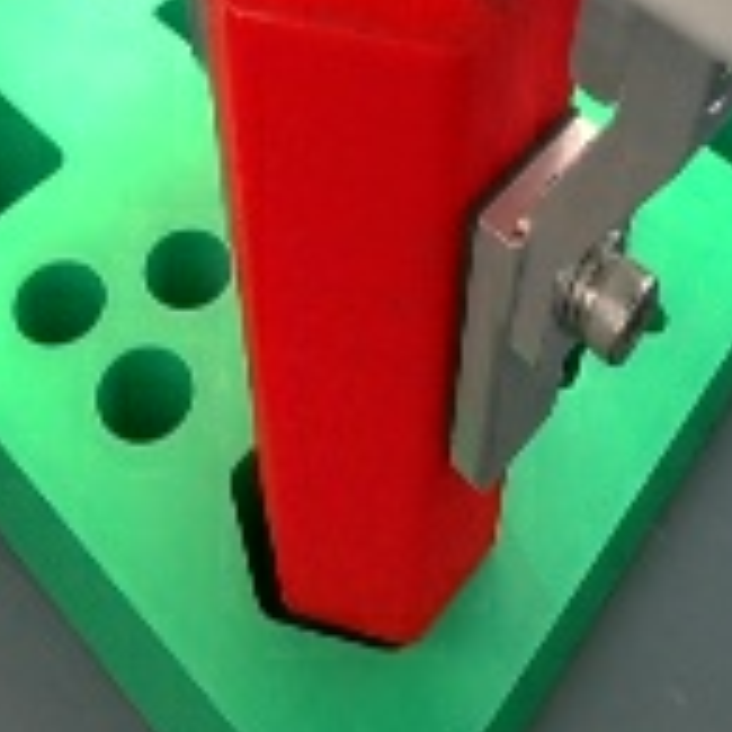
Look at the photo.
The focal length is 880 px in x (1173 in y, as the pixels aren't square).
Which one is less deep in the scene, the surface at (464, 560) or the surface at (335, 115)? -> the surface at (335, 115)
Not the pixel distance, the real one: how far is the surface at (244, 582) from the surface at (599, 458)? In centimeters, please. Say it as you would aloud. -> eight centimetres
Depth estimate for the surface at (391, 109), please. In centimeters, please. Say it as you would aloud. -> eleven centimetres
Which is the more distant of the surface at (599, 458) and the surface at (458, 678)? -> the surface at (599, 458)
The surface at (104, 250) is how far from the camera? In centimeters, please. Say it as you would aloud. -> twenty-two centimetres
